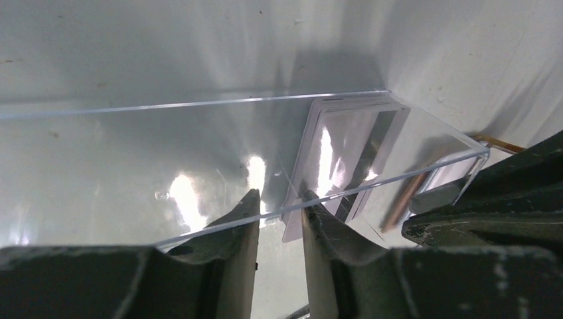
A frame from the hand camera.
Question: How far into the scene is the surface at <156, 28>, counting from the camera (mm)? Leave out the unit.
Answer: 92

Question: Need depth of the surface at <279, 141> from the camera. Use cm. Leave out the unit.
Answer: 14.7

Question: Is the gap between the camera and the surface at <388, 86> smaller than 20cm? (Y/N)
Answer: Y

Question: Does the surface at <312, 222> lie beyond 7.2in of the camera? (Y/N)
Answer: N

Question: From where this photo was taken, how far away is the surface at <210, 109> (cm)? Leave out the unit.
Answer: 11.9

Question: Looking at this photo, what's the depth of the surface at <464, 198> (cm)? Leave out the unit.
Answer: 14.2

